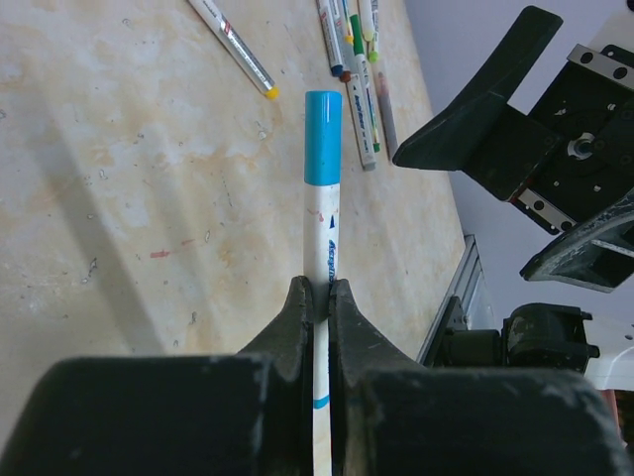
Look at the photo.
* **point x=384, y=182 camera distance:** 41.5 centimetres
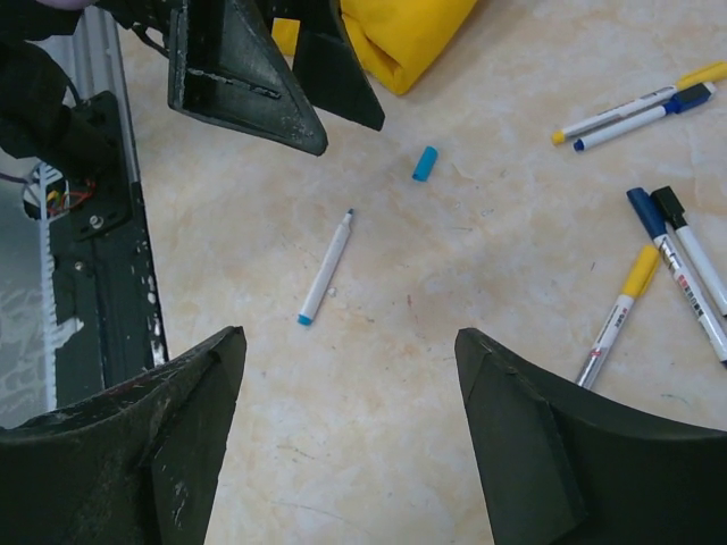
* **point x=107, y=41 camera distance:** 59.8 centimetres
